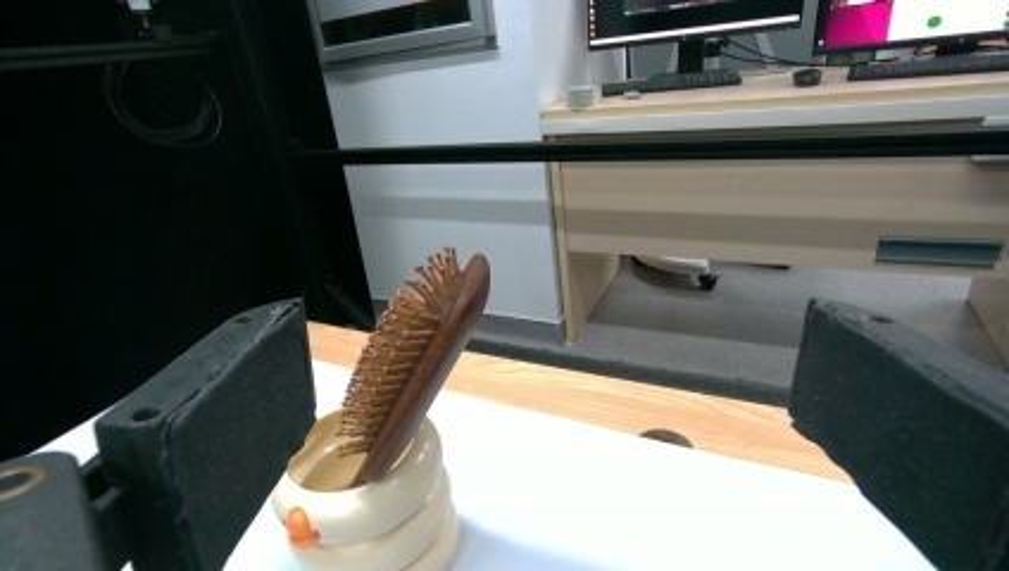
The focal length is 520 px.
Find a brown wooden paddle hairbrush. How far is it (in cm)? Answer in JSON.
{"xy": [417, 339], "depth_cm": 23.8}
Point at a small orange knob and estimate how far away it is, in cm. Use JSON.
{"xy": [303, 536], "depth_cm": 26.8}
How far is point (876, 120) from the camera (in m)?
1.038
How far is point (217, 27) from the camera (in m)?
1.347
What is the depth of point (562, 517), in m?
0.360
